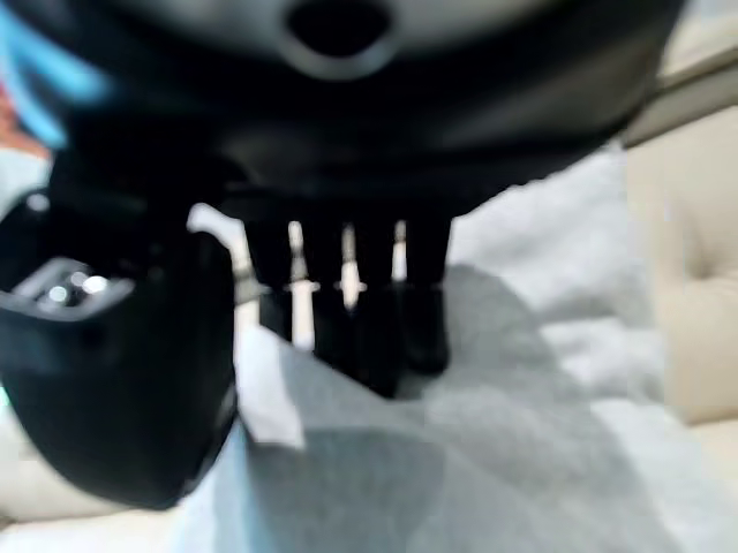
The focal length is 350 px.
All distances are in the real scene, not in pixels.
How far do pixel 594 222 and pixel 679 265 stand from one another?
35.6cm

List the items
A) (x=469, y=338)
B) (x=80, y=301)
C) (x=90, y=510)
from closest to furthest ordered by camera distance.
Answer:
1. (x=80, y=301)
2. (x=469, y=338)
3. (x=90, y=510)

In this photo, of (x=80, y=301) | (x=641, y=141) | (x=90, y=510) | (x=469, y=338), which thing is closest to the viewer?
(x=80, y=301)

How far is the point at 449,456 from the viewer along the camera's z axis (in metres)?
0.101

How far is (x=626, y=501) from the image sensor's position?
92 millimetres

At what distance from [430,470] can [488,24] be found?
101 millimetres

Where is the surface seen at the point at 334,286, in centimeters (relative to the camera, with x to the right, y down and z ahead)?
(-1.2, -0.1, 12.1)

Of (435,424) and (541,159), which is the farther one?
(435,424)

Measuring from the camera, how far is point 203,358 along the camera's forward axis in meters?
0.080

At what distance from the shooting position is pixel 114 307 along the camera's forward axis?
59 mm

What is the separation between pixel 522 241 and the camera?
5.93 inches

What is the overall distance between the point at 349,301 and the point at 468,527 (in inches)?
3.15

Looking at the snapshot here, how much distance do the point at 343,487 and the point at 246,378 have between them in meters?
0.049

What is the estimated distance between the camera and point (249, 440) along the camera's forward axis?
11.9 centimetres

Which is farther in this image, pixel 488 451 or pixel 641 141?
pixel 641 141

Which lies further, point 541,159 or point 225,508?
point 225,508

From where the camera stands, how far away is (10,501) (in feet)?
2.901

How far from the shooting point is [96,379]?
62 millimetres

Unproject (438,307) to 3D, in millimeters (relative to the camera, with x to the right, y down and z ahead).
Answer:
(23, 6, 116)

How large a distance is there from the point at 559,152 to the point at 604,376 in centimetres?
9.4

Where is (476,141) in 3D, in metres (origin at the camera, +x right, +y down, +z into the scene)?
(0.017, -0.024, 0.056)

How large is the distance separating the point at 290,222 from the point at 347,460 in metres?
0.077

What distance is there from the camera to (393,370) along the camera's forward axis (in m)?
0.115
